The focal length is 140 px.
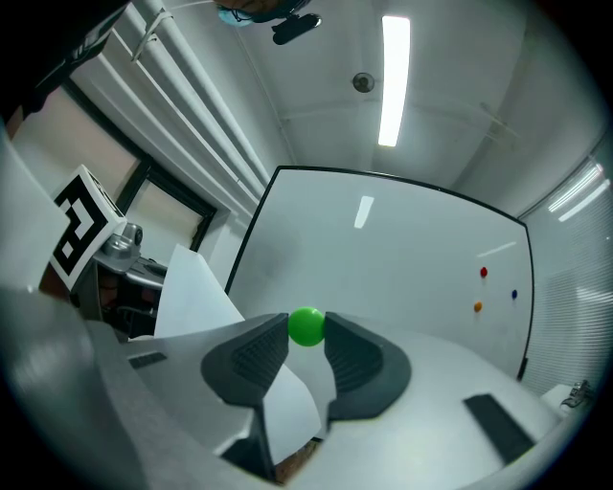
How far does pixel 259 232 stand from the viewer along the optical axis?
0.475 m

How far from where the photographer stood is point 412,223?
37.2cm

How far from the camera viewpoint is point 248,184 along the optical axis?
124.5cm

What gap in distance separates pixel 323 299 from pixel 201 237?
65.58 inches

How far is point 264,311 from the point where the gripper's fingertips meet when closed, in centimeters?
32.8

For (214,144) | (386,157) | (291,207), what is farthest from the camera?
(386,157)

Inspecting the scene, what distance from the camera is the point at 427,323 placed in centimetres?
27.4

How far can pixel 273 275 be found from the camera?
16.21 inches

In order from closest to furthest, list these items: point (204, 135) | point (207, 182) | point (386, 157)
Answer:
point (204, 135) < point (207, 182) < point (386, 157)

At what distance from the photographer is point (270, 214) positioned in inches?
19.21

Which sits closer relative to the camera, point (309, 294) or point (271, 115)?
point (309, 294)

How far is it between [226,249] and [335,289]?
59.38 inches

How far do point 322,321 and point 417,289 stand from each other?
0.344m

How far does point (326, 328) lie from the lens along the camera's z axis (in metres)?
0.105

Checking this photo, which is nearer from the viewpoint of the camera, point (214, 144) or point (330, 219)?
point (330, 219)

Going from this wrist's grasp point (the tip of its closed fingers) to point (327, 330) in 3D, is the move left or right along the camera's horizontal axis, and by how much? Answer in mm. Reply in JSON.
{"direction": "right", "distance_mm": 23}

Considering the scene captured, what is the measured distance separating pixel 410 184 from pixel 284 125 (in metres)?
1.974

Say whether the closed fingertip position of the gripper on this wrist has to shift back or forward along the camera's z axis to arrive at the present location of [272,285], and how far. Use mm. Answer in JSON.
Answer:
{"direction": "forward", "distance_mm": 295}

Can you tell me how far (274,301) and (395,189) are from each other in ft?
1.689

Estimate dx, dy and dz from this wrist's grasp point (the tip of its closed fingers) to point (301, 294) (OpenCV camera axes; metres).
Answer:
(-0.007, 0.089, 0.268)

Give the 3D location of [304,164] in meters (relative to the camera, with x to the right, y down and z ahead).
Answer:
(-0.038, -1.299, 2.246)

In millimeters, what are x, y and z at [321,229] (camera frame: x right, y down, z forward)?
(45, -37, 429)

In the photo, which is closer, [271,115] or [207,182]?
[207,182]

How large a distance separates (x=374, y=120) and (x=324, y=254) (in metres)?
1.861

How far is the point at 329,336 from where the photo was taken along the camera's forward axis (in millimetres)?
98

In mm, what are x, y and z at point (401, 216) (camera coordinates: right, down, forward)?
(287, -75, 386)

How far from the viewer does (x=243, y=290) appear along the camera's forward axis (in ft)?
1.364
